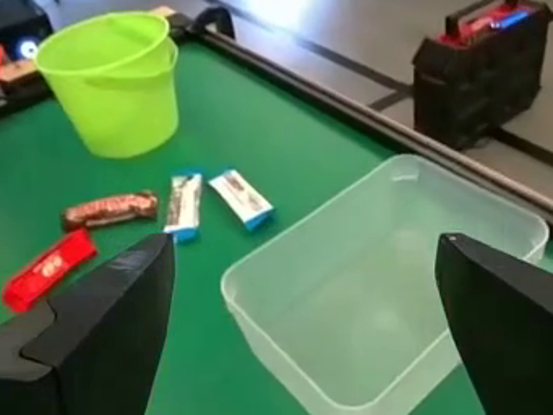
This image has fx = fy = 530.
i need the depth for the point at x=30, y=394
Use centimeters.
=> The point at x=30, y=394 sits about 5.2 cm away.
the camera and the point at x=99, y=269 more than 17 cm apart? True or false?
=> false
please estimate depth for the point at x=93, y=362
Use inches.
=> Approximately 2.6 in.
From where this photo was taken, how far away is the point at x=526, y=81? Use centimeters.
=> Around 154.9 cm.
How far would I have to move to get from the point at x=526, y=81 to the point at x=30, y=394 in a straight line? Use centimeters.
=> It comes to 173.3 cm.
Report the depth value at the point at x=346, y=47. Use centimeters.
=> Maybe 204.7 cm.
